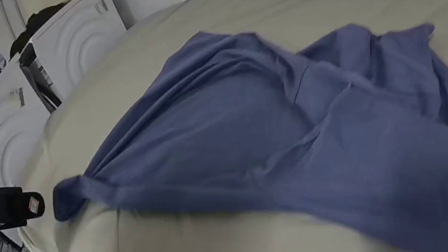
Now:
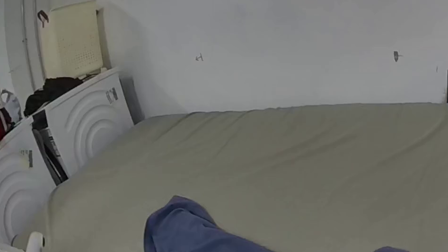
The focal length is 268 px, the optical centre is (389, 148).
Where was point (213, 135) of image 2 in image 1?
[223, 0]
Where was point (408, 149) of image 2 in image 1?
out of view
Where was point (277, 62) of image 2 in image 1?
out of view
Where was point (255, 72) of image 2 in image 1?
out of view
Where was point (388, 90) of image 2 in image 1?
out of view
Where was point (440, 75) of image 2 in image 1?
out of view
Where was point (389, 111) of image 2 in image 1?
out of view
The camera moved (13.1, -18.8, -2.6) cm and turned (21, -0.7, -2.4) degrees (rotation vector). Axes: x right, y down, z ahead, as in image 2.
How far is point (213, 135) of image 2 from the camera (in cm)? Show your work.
In image 1: (223, 0)
Lens distortion: too large to triangulate
Depth ≈ 88.6 cm
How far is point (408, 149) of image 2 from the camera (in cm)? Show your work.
In image 1: out of view, so can't triangulate
Depth ≈ 74.9 cm
